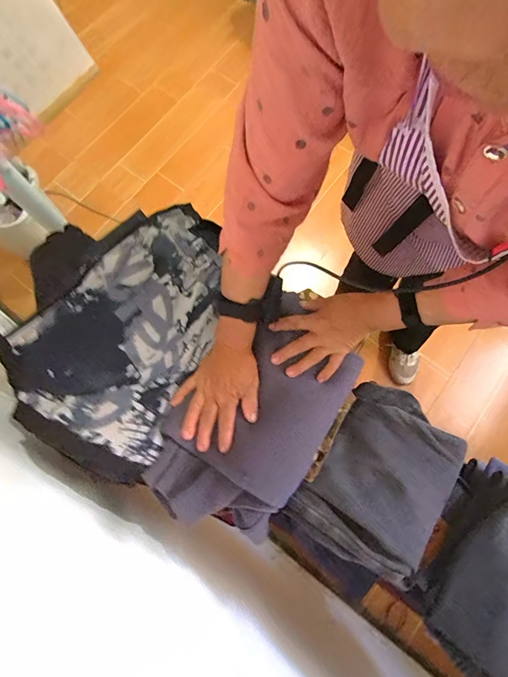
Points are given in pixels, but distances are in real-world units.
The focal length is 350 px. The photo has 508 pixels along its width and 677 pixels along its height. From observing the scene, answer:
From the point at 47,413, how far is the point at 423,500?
0.548m

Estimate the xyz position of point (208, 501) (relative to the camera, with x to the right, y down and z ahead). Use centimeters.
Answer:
(-6.3, 22.4, 48.2)

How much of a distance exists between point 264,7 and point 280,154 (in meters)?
0.099

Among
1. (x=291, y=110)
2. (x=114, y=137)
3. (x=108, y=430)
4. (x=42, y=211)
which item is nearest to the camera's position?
(x=291, y=110)

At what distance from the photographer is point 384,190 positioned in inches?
21.67

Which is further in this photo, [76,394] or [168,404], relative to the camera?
[168,404]

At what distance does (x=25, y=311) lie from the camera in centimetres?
124.8

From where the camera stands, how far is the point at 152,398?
51.2 cm

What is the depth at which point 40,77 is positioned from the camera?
72.3 cm

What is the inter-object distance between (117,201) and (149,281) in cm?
115.0

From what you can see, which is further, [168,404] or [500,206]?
[168,404]

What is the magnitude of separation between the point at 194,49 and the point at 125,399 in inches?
74.92

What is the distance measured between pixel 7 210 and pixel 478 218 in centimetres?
127.6

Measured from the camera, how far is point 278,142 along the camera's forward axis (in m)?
0.289

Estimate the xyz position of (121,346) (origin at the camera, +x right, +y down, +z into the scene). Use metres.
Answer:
(-0.181, 0.012, 0.478)

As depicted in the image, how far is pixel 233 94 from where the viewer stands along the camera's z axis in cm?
137.3

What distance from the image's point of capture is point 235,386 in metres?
0.503

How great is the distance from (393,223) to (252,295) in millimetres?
297

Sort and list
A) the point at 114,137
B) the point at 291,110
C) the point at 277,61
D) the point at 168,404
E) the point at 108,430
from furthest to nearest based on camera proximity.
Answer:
the point at 114,137 → the point at 168,404 → the point at 108,430 → the point at 291,110 → the point at 277,61

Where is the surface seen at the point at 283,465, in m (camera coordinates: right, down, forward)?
(0.043, 0.183, 0.503)

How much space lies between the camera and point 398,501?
51.1cm

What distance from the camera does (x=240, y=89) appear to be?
1.412 metres

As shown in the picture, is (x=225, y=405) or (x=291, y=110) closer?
(x=291, y=110)
